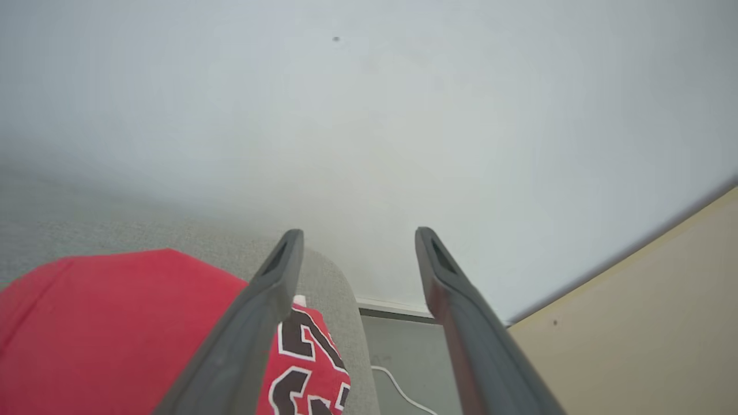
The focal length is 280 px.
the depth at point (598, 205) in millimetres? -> Roughly 550 mm.
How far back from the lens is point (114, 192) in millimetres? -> Roughly 377 mm.
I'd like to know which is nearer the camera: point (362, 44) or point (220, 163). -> Point (362, 44) is in front.
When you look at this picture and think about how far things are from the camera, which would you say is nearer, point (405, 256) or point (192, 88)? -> It's point (192, 88).
